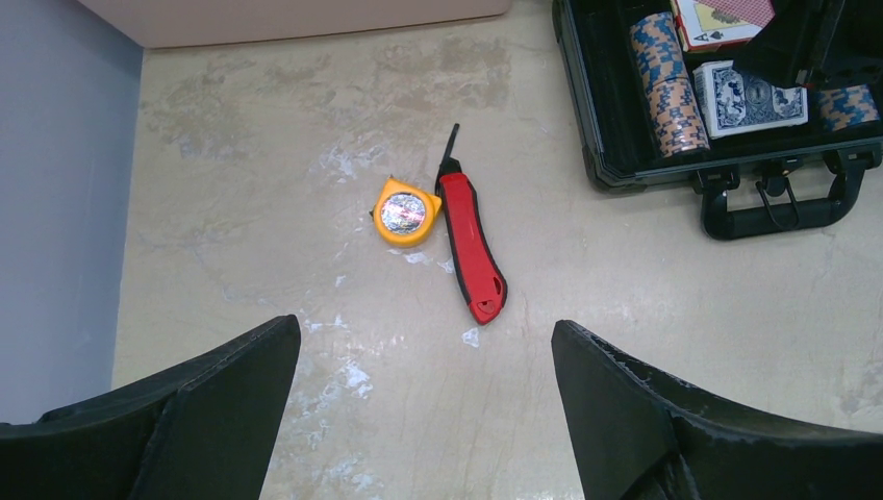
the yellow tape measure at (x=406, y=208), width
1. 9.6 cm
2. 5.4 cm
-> 2. 5.4 cm
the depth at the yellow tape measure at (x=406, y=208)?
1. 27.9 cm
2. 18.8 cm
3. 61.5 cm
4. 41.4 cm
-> 4. 41.4 cm
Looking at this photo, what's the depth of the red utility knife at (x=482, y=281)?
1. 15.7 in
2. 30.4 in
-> 1. 15.7 in
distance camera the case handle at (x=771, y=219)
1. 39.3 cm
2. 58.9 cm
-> 1. 39.3 cm
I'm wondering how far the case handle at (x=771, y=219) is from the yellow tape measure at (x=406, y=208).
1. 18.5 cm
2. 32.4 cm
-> 2. 32.4 cm
